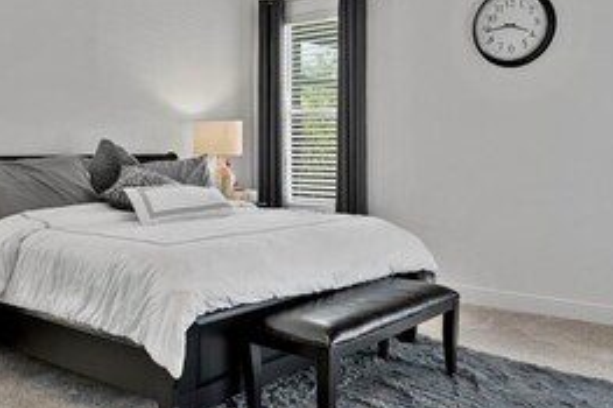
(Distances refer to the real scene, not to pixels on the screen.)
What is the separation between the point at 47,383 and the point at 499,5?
3616 millimetres

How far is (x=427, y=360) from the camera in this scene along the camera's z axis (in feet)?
12.2

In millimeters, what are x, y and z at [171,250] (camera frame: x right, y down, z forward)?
(-535, 178, 2816)

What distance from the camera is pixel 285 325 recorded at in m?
2.78

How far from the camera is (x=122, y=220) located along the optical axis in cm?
360

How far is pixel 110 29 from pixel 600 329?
3.65 m

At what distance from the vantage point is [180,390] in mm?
2720

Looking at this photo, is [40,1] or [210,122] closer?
[40,1]

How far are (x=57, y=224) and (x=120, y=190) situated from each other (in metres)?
0.68

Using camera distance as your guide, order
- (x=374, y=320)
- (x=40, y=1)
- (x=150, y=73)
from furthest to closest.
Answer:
(x=150, y=73) → (x=40, y=1) → (x=374, y=320)

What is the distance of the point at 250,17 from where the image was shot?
19.8ft

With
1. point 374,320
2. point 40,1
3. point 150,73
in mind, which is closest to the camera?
point 374,320

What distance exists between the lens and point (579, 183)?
4.65m

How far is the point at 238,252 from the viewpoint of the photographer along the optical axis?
9.66ft

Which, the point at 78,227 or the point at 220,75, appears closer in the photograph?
the point at 78,227

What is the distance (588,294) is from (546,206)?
58cm

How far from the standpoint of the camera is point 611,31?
14.7 ft

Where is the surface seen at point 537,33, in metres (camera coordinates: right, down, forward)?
(1.46, -1.10, 4.73)

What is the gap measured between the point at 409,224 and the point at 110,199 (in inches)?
88.3

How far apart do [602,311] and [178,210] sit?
2.67 meters

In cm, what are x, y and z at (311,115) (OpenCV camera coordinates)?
(2, -73, 586)

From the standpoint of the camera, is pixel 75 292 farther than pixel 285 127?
No

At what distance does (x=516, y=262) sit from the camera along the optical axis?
4925mm
